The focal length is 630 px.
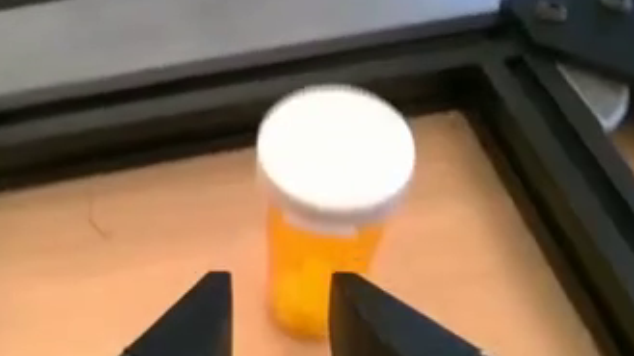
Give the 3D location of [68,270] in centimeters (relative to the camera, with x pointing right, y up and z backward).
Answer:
(-6.5, -2.4, -15.4)

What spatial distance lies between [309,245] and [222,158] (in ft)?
0.249

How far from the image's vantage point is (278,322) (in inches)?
6.00

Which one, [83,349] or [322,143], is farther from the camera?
[83,349]

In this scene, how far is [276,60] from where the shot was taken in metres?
0.178

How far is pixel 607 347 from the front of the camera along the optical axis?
0.508 ft

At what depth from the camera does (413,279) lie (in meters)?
0.164

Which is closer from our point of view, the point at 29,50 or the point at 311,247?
the point at 311,247

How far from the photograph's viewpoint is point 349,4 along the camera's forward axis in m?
1.476

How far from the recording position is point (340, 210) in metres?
0.100

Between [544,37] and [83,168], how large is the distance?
5.33 inches

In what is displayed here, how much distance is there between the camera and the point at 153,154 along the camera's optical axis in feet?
0.568

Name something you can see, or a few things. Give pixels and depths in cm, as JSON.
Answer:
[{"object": "orange bottle", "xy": [330, 208], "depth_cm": 10.0}]

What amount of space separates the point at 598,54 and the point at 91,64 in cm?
125.2

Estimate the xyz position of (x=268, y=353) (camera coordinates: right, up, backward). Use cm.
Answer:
(-1.2, -4.2, -14.7)

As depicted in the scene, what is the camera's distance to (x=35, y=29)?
4.375 feet

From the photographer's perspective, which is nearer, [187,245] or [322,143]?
[322,143]

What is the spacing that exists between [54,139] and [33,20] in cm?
137.7
